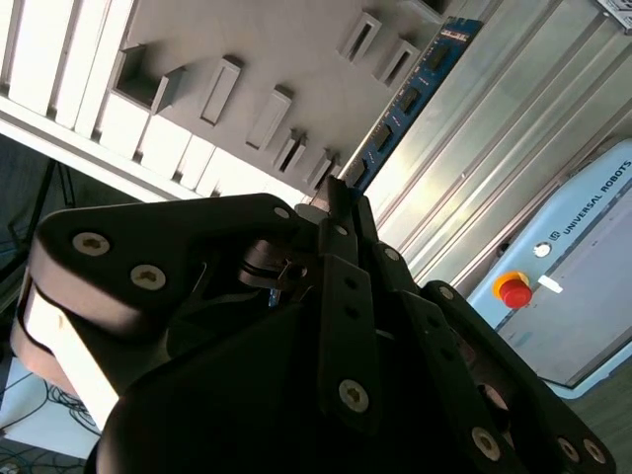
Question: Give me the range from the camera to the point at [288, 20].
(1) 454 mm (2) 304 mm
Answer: 2

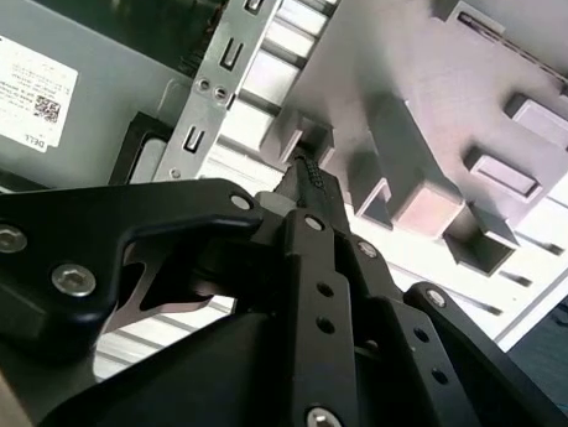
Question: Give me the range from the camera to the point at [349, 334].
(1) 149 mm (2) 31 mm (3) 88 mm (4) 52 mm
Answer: 3

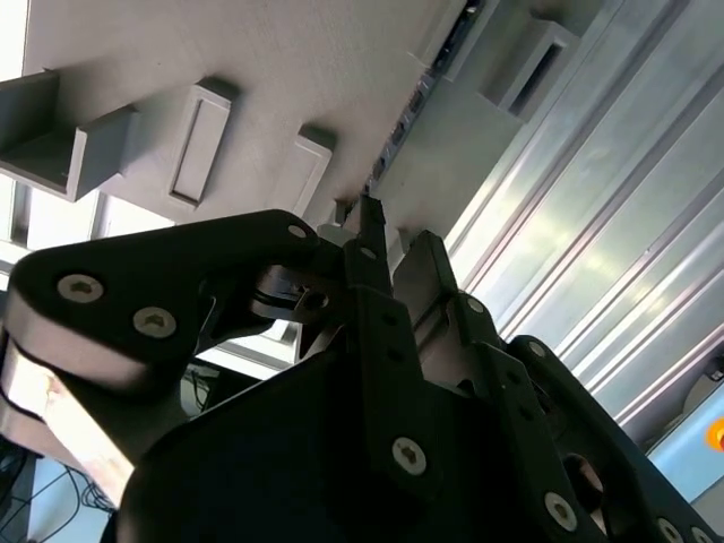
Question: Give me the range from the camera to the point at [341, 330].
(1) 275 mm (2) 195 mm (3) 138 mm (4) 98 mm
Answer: 4

